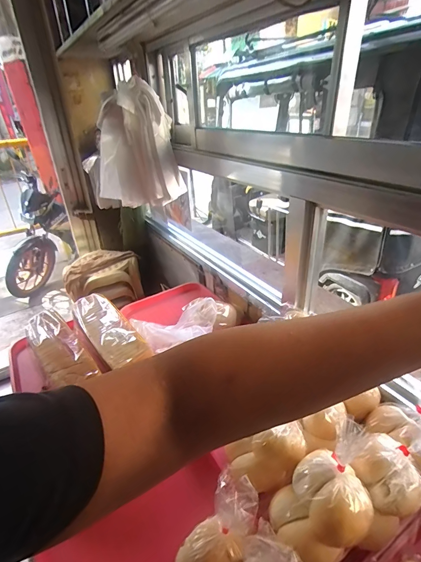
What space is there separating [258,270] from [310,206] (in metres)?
0.478

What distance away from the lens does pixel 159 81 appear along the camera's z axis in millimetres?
1081

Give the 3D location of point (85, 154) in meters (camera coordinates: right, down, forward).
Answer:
(-0.584, -0.588, 1.435)

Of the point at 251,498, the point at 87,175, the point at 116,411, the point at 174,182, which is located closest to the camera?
the point at 116,411

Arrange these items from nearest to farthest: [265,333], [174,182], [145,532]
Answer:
[265,333] < [145,532] < [174,182]

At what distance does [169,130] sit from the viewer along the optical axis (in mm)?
1057

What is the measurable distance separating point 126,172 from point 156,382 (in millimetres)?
922

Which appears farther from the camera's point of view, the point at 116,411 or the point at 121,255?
the point at 121,255

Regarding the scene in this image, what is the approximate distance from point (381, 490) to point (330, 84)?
0.643 metres

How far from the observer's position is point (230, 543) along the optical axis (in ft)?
1.385

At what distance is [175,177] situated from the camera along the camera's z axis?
103.8cm

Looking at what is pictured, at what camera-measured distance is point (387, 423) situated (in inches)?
20.04

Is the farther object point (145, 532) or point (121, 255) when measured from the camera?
point (121, 255)

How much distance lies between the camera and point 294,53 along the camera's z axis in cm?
218.5

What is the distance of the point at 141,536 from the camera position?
497 millimetres

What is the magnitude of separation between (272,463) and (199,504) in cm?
14.7

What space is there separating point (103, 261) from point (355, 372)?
4.275 ft

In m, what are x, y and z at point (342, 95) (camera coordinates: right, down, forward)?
(0.225, -0.318, 0.525)

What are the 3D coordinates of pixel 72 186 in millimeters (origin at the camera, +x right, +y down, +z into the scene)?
(-721, -496, 1616)

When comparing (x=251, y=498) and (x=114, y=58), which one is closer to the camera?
(x=251, y=498)

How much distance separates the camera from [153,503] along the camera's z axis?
1.697ft

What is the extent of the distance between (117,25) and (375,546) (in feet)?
3.831

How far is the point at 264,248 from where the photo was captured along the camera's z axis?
267.9 cm
